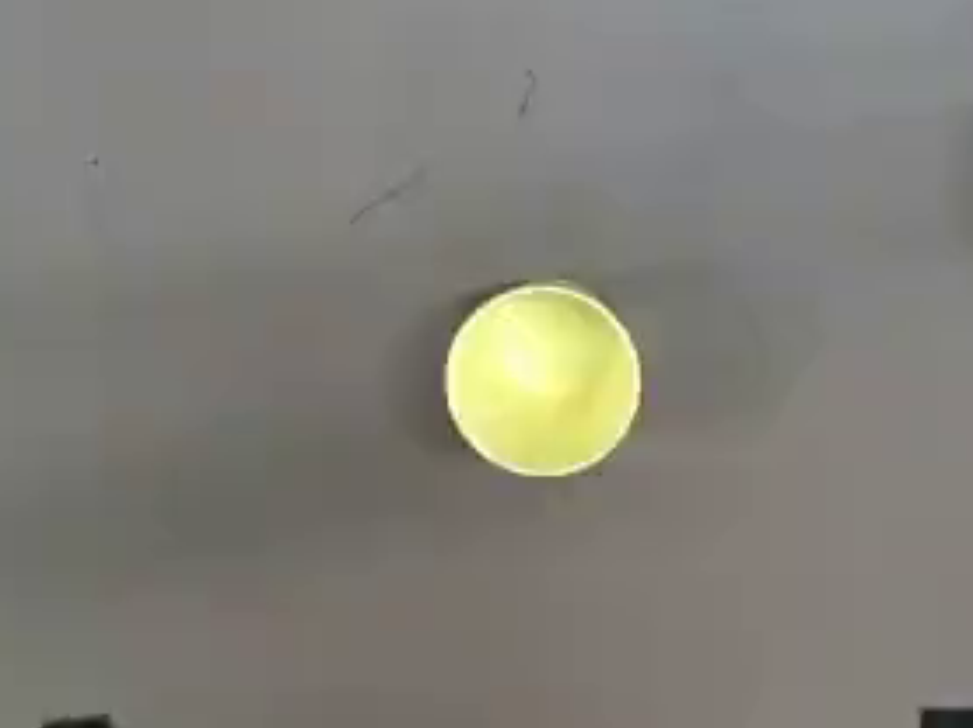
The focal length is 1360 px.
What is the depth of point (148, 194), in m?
0.602
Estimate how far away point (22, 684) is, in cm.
63.6
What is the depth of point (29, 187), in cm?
60.1
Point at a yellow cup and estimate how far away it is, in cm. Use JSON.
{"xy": [540, 379], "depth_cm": 59.5}
